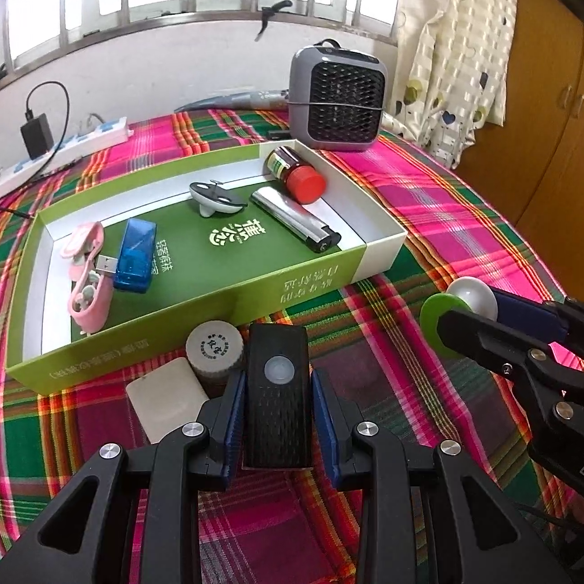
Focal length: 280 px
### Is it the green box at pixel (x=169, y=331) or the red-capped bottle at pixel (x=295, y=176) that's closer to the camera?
The green box sits closer.

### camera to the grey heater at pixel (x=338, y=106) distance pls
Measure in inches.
I'd say 9.5 inches.

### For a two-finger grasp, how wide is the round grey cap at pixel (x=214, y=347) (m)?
0.027 metres or so.

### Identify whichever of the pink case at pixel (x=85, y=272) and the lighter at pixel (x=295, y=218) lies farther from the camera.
That's the lighter.

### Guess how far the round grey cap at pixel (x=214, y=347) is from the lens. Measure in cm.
Looks like 12.1 centimetres.

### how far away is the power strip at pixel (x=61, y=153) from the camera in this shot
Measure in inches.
Depth: 10.5 inches.

